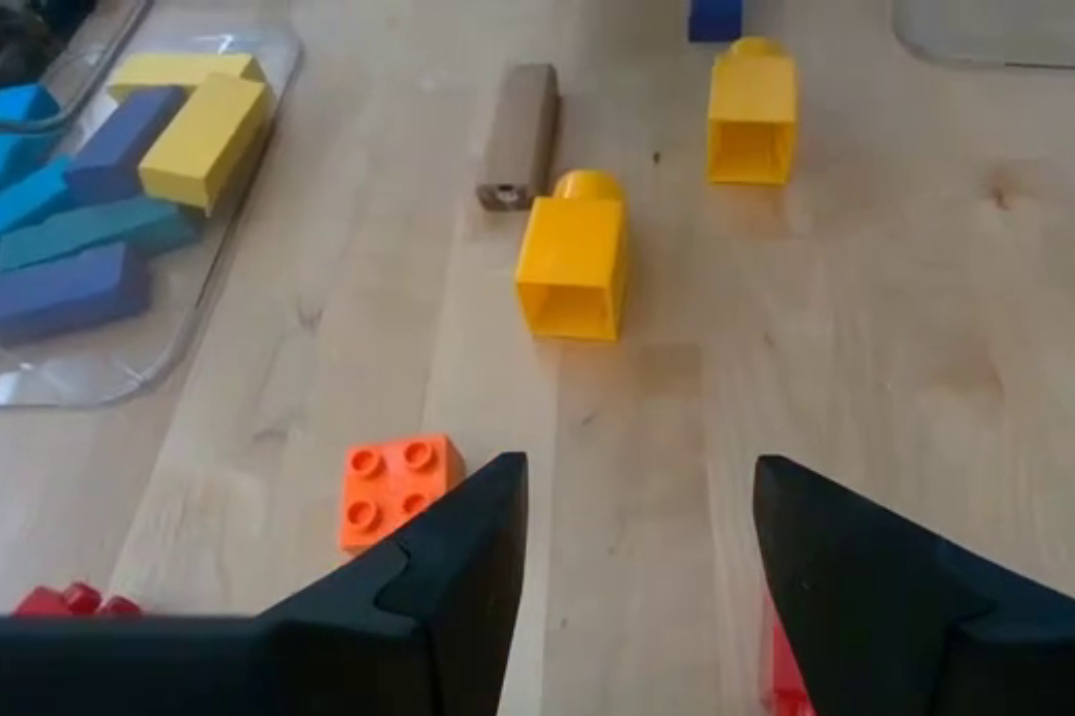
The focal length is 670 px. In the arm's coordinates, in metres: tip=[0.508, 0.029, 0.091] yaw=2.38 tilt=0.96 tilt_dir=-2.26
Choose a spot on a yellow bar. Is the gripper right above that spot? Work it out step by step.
Yellow bar: at (197, 153)
Where the gripper would land: (656, 634)
Offset right in the image ≈ -0.174 m
Offset up in the image ≈ 0.184 m
Image right, in the arm's axes = (cos(yaw), sin(yaw)) = (cos(2.38), sin(2.38)) = (-0.724, 0.690)
Image up, in the arm's axes = (-sin(yaw), cos(yaw)) = (-0.690, -0.724)
Move = offset right × image right + offset up × image up = -0.174 × (-0.724, 0.690) + 0.184 × (-0.690, -0.724) = (-0.001, -0.253) m
New position = tip + move = (0.508, 0.029) + (-0.001, -0.253) = (0.507, -0.224) m
Distance to move = √((-0.001)² + (-0.253)²) = 0.253 m
Lined up (within 0.02 m)? 0.253 ≥ 0.02, so no
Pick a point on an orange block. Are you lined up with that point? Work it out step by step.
Orange block: at (403, 473)
Where the gripper would land: (656, 634)
Offset right in the image ≈ -0.070 m
Offset up in the image ≈ 0.043 m
Image right, in the arm's axes = (cos(yaw), sin(yaw)) = (cos(2.38), sin(2.38)) = (-0.724, 0.690)
Image up, in the arm's axes = (-sin(yaw), cos(yaw)) = (-0.690, -0.724)
Move = offset right × image right + offset up × image up = -0.070 × (-0.724, 0.690) + 0.043 × (-0.690, -0.724) = (0.021, -0.079) m
New position = tip + move = (0.508, 0.029) + (0.021, -0.079) = (0.529, -0.050) m
Distance to move = √(0.021² + (-0.079)²) = 0.082 m
Lined up (within 0.02 m)? 0.082 ≥ 0.02, so no
